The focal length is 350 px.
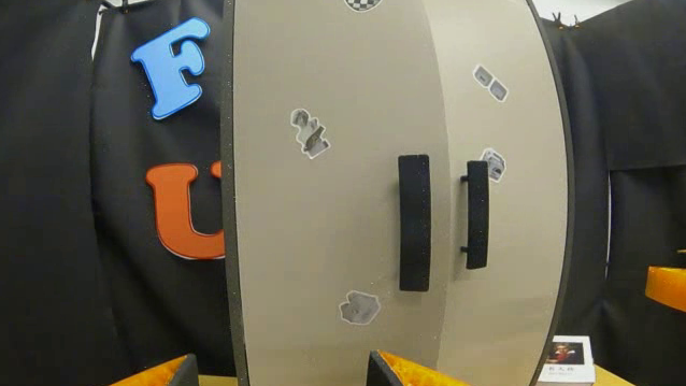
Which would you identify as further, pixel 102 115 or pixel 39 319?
pixel 102 115

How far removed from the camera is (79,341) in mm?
643

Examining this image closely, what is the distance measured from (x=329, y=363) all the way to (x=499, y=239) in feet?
0.883

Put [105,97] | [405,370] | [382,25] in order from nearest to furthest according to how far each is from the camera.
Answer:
[405,370] < [382,25] < [105,97]

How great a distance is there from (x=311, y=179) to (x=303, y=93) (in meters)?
0.112

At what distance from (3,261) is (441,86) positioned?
0.896m

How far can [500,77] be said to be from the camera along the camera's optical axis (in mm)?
385

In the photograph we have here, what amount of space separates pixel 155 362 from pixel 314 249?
947 mm

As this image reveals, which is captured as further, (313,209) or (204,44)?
(204,44)

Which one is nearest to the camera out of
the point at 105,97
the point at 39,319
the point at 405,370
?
the point at 405,370

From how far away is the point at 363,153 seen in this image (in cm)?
35.8

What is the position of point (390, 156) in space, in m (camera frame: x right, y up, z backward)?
(0.050, 0.043, -0.351)

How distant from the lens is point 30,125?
55.8 cm

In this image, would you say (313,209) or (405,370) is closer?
(405,370)

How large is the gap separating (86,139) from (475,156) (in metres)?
0.972

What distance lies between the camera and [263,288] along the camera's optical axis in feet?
1.267

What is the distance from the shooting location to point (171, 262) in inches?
34.90

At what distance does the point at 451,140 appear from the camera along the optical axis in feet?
1.171

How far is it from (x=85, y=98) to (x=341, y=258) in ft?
3.021

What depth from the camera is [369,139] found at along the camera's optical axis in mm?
355

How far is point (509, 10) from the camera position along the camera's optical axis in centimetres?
40.1

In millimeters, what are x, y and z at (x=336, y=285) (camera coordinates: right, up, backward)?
(-6, -116, -369)

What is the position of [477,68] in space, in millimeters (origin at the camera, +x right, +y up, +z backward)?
(170, 171, -372)
